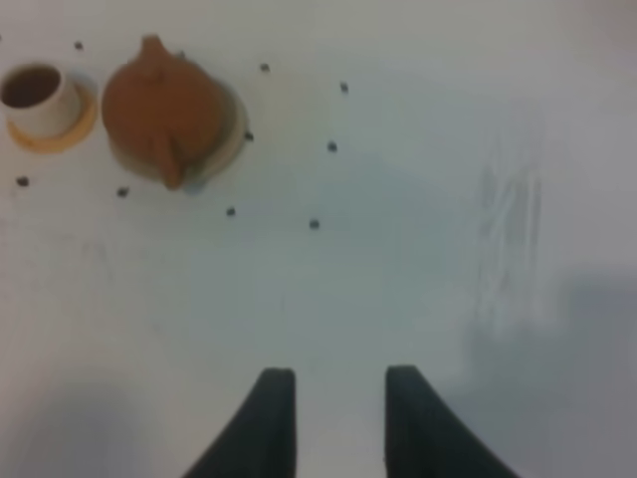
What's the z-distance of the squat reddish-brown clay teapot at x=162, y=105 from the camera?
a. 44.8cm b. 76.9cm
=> a
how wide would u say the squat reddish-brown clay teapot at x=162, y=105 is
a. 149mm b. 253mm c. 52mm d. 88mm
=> d
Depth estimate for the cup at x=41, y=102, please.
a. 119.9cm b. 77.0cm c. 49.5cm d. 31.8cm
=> c
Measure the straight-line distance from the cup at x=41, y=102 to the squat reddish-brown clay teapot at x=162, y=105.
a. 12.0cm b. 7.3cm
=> a
